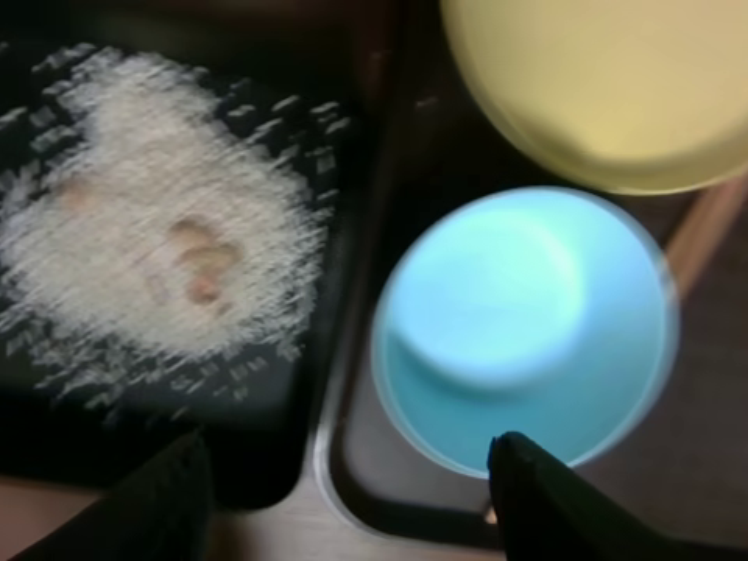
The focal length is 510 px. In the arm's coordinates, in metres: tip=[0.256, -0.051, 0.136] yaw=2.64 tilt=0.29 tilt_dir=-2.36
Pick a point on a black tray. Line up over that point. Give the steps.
Black tray: at (722, 472)
Where the gripper would land: (318, 299)
Offset right in the picture ≈ 0.219 m
Offset up in the picture ≈ -0.099 m
Picture right, in the arm's axes = (cos(yaw), sin(yaw)) = (cos(2.64), sin(2.64)) = (-0.877, 0.481)
Picture up, in the arm's axes = (-sin(yaw), cos(yaw)) = (-0.481, -0.877)
Move = offset right * picture right + offset up * picture up = 0.219 * (-0.877, 0.481) + (-0.099) * (-0.481, -0.877) = (-0.144, 0.192) m
New position = tip + move = (0.256, -0.051) + (-0.144, 0.192) = (0.112, 0.141) m
Length of the move = sqrt((-0.144)^2 + 0.192^2) = 0.240 m
Lined up before moving (within 0.02 m)? 0.240 >= 0.02, so no
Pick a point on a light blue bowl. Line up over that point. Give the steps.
Light blue bowl: at (527, 314)
Where the gripper would land: (318, 299)
Offset right in the picture ≈ 0.098 m
Offset up in the picture ≈ -0.007 m
Picture right, in the arm's axes = (cos(yaw), sin(yaw)) = (cos(2.64), sin(2.64)) = (-0.877, 0.481)
Picture up, in the arm's axes = (-sin(yaw), cos(yaw)) = (-0.481, -0.877)
Move = offset right * picture right + offset up * picture up = 0.098 * (-0.877, 0.481) + (-0.007) * (-0.481, -0.877) = (-0.083, 0.053) m
New position = tip + move = (0.256, -0.051) + (-0.083, 0.053) = (0.173, 0.002) m
Length of the move = sqrt((-0.083)^2 + 0.053^2) = 0.098 m
Lined up before moving (within 0.02 m)? 0.098 >= 0.02, so no
